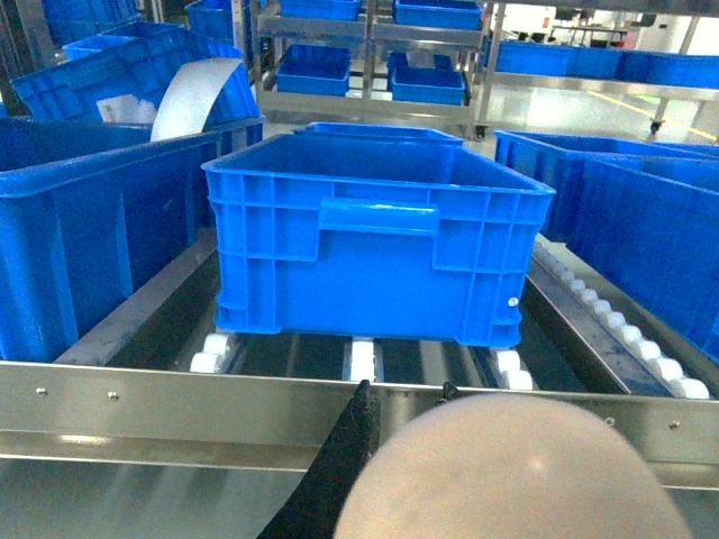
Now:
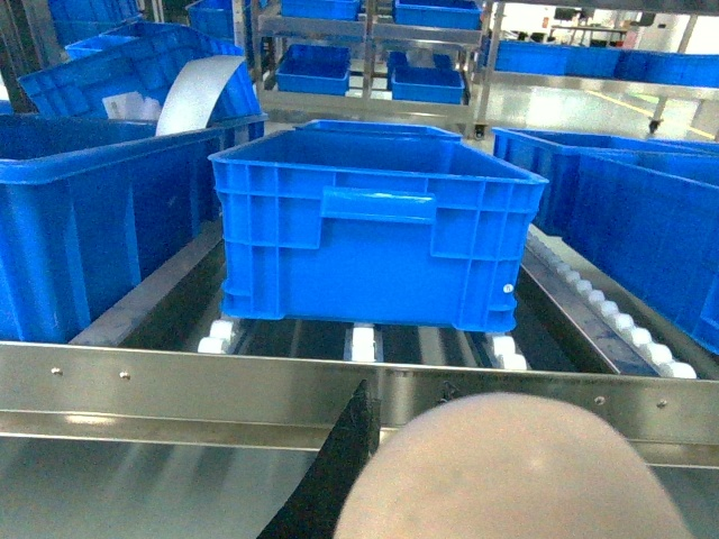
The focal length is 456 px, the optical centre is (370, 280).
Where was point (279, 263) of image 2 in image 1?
[275, 275]
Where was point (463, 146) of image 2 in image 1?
[465, 151]
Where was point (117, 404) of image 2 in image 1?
[105, 424]
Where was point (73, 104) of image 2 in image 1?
[66, 108]
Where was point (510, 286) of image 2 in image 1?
[515, 300]
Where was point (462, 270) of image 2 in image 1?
[465, 283]
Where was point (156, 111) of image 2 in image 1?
[152, 114]
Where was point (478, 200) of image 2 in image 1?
[482, 211]
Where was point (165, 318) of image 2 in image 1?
[157, 332]
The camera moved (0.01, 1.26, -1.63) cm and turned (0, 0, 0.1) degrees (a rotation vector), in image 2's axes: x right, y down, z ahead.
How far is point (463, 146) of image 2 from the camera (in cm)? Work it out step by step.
Match in image 1: (465, 151)
Lens distortion: small
Corrected for the turn = (465, 151) rotated by (0, 0, -0.1) degrees = (465, 151)
Parallax in y = 151 − 146 = 5 px, too small to triangulate
Estimated depth ≈ 73.3 cm
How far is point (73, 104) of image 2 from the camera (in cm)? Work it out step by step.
Match in image 1: (66, 108)
Lens distortion: small
Corrected for the turn = (66, 108) rotated by (0, 0, -0.1) degrees = (66, 109)
Parallax in x = 66 − 73 = -7 px, too small to triangulate
Estimated depth ≈ 78.1 cm
